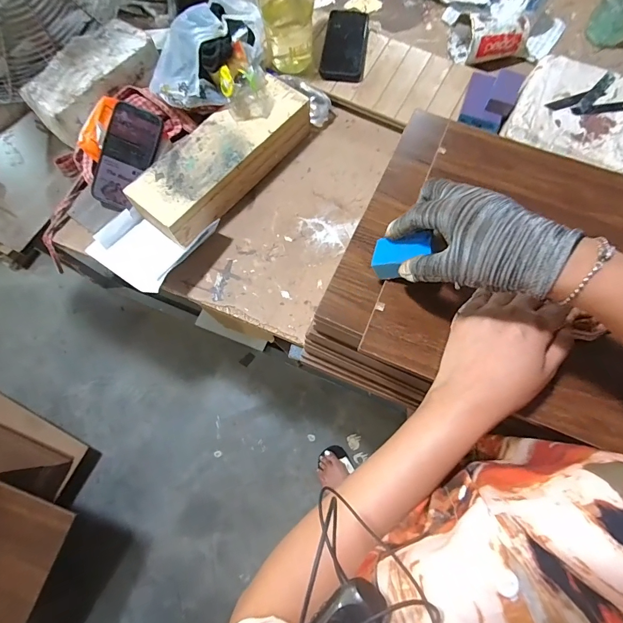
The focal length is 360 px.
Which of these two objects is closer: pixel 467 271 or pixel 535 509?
pixel 535 509

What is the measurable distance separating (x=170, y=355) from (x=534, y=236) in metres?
1.436

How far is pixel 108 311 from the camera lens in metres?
1.542

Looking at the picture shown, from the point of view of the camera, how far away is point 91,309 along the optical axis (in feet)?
5.055

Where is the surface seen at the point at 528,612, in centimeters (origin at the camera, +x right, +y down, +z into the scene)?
(9.5, 13.2, 15.9)

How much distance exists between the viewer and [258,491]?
52.20 inches

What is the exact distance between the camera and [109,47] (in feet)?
2.086

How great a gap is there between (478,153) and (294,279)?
31.7cm

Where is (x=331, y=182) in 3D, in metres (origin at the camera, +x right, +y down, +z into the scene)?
(0.037, -0.242, 0.684)

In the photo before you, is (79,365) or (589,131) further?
(79,365)

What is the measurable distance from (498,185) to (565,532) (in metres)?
0.367

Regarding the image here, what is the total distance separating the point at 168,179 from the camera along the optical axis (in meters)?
0.590

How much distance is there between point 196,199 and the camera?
0.576m

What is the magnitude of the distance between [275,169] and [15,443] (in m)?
1.223

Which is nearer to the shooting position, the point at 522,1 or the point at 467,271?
the point at 467,271

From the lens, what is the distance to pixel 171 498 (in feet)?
4.317

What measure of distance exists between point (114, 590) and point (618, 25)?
203.7cm

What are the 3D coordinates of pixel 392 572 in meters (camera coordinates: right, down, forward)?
(0.046, 0.147, 0.205)

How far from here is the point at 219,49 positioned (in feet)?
1.888

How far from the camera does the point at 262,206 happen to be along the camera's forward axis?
0.663 meters

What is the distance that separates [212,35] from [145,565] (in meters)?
1.534

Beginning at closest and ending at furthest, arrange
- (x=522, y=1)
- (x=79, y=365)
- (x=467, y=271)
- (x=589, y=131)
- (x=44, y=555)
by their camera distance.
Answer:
(x=467, y=271)
(x=589, y=131)
(x=522, y=1)
(x=44, y=555)
(x=79, y=365)

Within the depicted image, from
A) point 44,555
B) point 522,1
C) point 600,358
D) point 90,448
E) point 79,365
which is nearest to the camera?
point 600,358
